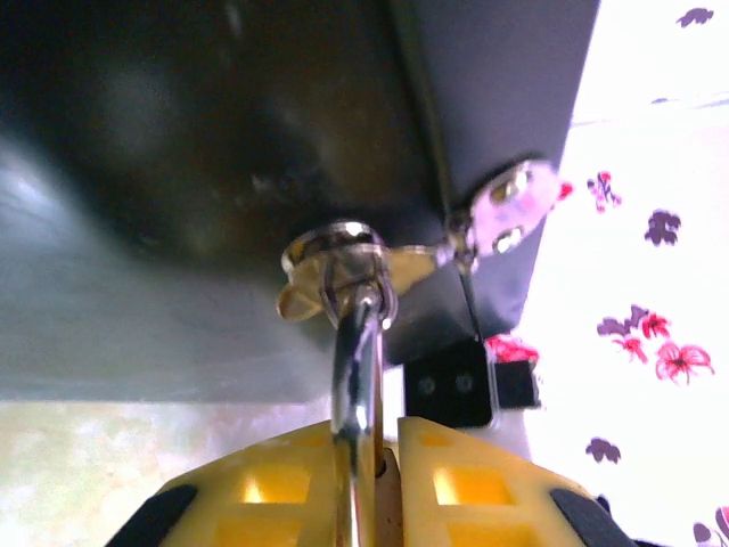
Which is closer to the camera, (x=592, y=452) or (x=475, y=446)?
(x=475, y=446)

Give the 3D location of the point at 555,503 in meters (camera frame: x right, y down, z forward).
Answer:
(0.026, 0.031, 0.061)

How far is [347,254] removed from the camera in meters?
0.070

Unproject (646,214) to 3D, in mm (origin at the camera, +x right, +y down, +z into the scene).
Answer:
(428, -89, 674)

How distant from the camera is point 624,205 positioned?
0.687 m

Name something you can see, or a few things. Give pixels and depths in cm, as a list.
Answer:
- padlock (357,365): 5.8 cm

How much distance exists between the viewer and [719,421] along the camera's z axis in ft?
1.878

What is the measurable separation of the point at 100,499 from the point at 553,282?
656mm

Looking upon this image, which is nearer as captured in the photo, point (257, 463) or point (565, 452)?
point (257, 463)

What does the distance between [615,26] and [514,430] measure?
1.924 feet

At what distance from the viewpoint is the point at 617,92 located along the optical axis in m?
0.675

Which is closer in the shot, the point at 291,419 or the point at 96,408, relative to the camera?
the point at 96,408

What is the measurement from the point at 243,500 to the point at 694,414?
700mm

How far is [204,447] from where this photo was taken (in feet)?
0.650

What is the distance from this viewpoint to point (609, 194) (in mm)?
698

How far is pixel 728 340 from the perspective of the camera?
59.8 centimetres

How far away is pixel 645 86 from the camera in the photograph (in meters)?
0.661

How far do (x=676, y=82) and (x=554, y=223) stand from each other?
26.2 centimetres
